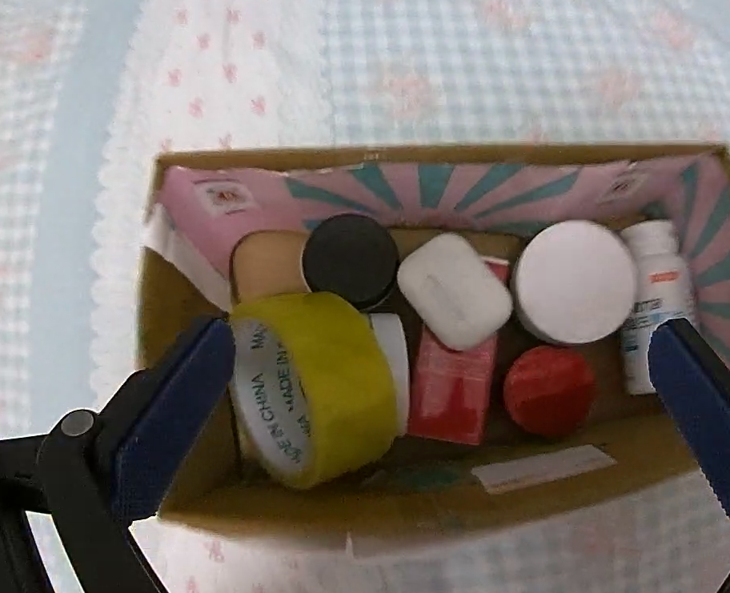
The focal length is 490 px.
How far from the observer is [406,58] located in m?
0.33

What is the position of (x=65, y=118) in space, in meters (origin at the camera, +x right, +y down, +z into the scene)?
(-0.247, -0.124, 0.324)

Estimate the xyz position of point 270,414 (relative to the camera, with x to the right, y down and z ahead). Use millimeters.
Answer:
(-51, 64, 255)

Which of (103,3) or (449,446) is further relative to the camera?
(103,3)

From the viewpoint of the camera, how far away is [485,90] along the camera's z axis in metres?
0.33

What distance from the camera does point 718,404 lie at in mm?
72

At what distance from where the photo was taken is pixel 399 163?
0.22 m

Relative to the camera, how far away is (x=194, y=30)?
33.8cm

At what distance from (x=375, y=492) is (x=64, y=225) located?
0.899ft

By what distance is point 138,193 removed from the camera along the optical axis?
0.31 metres

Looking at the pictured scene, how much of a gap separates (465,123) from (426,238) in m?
0.10

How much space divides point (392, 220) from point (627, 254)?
0.14m

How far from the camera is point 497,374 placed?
27.4 centimetres

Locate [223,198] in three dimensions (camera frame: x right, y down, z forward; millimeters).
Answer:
(-73, -47, 243)

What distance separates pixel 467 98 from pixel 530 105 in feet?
0.15

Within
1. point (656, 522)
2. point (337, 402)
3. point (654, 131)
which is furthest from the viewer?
point (654, 131)

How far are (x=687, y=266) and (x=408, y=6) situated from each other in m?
0.29

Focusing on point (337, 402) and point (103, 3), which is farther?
point (103, 3)

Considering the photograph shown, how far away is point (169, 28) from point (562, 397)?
392 mm

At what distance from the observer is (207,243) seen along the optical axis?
10.10 inches

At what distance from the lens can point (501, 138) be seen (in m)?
0.32

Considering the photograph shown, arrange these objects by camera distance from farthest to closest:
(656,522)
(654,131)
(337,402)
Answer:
(654,131) → (656,522) → (337,402)

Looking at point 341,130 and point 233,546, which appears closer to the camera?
point 233,546
